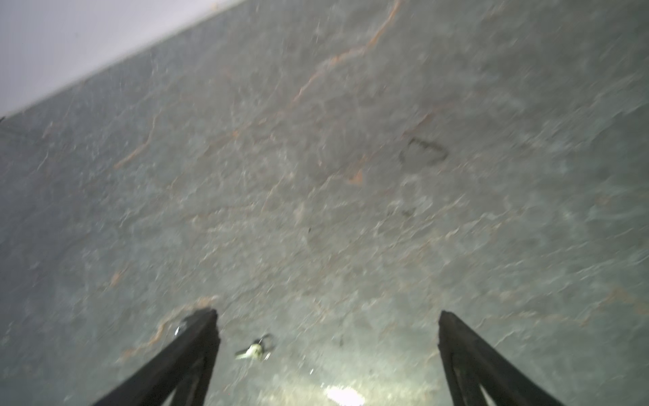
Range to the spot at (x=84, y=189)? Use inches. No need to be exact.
15 inches

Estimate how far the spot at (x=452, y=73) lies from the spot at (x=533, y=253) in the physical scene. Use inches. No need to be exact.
7 inches

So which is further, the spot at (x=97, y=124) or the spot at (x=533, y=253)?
the spot at (x=97, y=124)

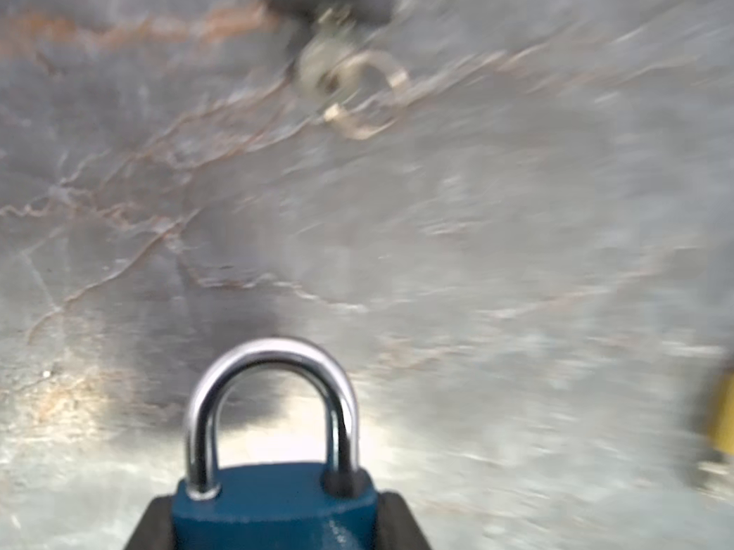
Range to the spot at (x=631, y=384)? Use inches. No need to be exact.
7 inches

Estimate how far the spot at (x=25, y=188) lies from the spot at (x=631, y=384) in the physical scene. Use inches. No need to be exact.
8 inches

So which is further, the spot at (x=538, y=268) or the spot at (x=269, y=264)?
the spot at (x=538, y=268)

